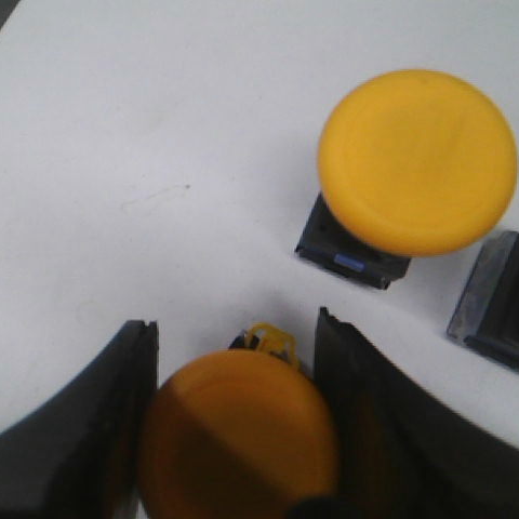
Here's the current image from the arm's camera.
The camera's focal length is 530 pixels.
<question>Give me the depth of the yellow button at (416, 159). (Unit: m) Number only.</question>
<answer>0.103</answer>
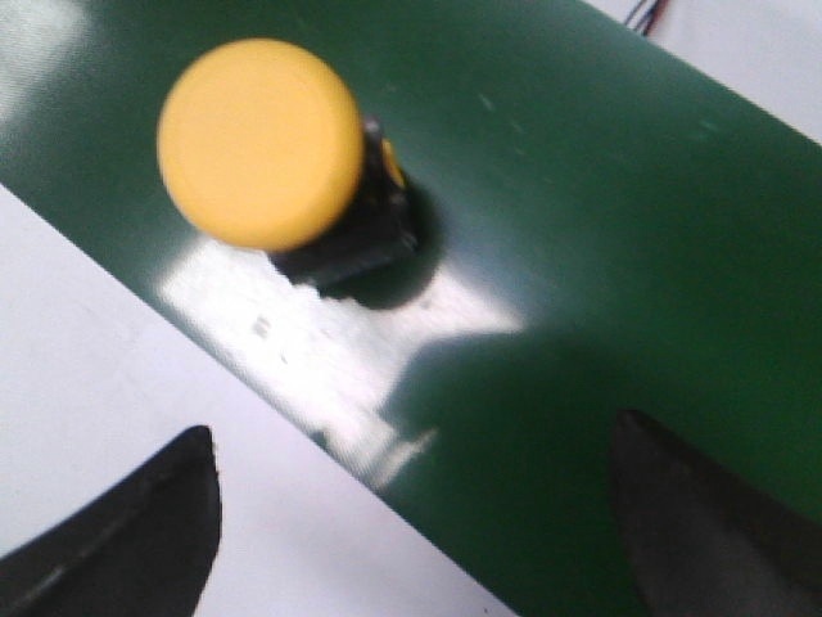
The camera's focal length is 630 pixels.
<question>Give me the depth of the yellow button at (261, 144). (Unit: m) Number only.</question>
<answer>0.090</answer>
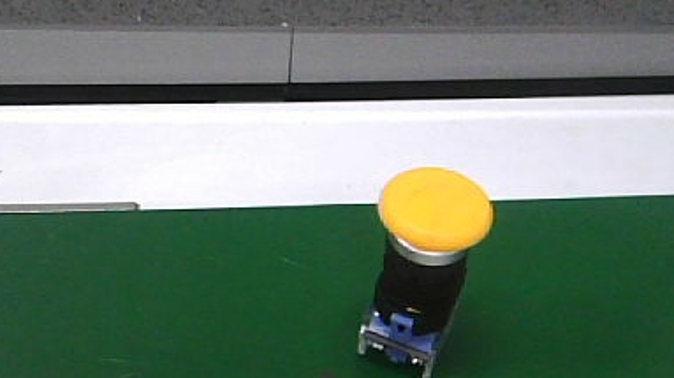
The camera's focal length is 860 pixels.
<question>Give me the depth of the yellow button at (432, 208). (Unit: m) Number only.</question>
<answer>0.285</answer>
